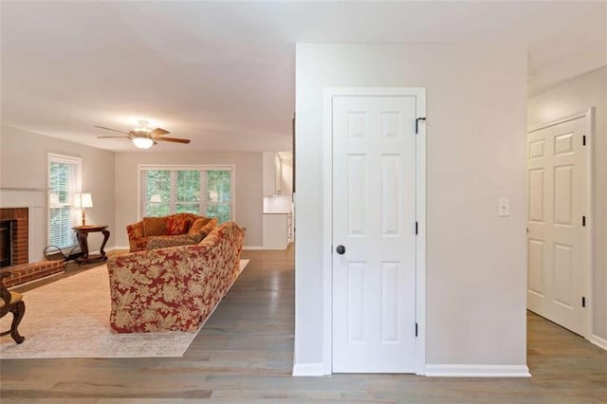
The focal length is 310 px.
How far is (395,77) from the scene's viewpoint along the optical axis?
233 cm

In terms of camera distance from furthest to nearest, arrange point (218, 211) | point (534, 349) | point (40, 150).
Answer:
point (218, 211)
point (40, 150)
point (534, 349)

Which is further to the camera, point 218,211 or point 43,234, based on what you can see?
point 218,211

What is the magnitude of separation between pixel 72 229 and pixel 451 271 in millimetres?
7026

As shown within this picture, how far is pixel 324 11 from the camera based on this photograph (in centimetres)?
192

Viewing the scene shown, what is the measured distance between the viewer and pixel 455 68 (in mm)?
2332

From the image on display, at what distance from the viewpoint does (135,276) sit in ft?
9.70

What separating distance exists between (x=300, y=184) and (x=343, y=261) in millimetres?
663

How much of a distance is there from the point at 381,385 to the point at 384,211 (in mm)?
1231

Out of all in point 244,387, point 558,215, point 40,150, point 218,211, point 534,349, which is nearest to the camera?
point 244,387

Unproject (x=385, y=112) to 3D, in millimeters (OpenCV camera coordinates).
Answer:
(608, -664, 2309)

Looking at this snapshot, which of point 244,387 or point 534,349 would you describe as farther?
point 534,349

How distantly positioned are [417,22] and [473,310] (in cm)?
209

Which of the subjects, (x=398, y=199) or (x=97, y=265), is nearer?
(x=398, y=199)

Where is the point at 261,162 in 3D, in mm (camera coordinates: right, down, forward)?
(-1047, -976, 7727)

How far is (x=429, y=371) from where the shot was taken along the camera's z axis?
91.0 inches

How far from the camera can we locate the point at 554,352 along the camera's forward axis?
2.62 m

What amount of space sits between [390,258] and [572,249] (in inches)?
83.0

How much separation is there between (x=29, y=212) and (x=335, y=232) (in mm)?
5756

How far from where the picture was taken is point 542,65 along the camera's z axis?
8.83 feet

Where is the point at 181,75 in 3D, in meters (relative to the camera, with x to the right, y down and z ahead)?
(-1.16, -1.20, 2.96)

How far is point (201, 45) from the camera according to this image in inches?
93.6

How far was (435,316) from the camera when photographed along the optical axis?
2.34 metres
